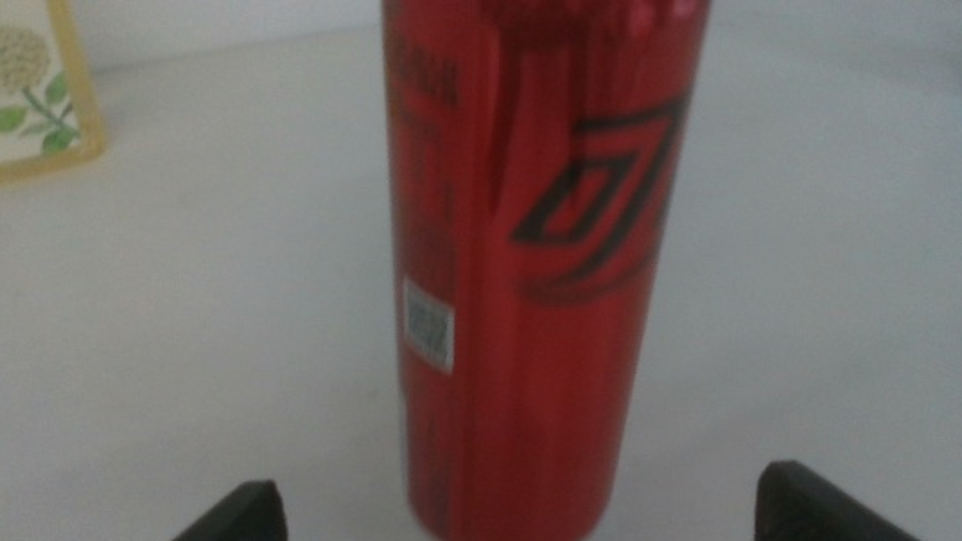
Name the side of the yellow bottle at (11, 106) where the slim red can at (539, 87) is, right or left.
right

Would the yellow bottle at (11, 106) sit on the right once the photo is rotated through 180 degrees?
yes

